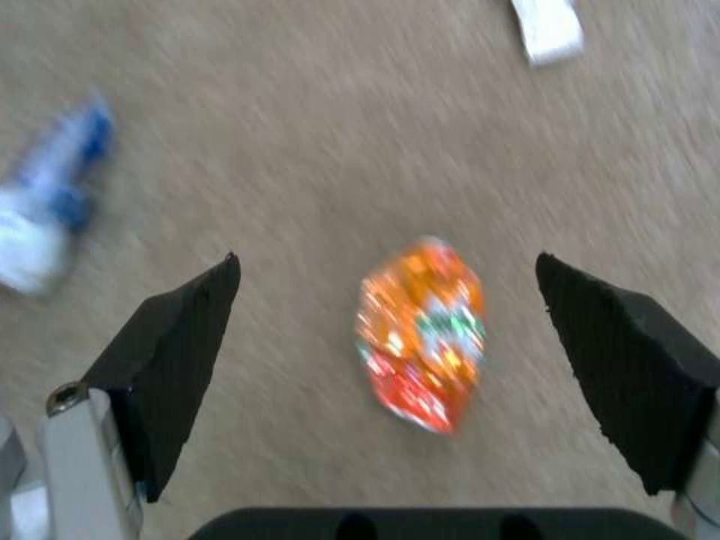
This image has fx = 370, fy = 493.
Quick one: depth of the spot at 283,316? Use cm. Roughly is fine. About 29cm.
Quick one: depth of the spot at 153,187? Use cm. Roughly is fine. About 31cm.
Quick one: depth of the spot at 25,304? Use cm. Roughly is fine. About 30cm.
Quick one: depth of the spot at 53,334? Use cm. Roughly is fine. About 30cm.
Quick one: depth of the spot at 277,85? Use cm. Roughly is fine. About 31cm.
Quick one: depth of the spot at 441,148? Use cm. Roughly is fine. About 30cm.
